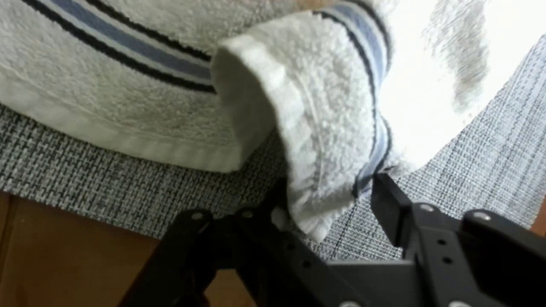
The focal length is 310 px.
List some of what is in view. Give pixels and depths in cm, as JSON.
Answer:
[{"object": "woven mat", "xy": [119, 183], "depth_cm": 13.6}]

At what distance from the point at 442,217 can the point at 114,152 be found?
13.8 cm

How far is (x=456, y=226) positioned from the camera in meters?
0.119

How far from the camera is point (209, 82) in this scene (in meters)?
0.137

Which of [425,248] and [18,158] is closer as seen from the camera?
[425,248]

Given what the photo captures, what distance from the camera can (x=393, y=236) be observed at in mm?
139

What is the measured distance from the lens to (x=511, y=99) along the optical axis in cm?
20.6

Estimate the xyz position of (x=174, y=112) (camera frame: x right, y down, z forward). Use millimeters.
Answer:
(-44, -19, 135)

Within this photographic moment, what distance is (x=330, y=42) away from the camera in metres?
0.105

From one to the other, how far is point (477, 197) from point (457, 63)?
9.6 centimetres

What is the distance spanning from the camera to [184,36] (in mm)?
131

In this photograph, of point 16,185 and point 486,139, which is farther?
point 486,139

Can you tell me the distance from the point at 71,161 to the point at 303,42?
0.105 m

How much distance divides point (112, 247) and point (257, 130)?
83 mm

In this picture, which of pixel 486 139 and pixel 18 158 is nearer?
pixel 18 158

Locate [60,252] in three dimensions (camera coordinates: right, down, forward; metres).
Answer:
(-0.092, 0.041, 0.134)

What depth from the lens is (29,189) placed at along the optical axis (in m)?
0.126

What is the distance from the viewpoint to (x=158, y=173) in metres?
0.141
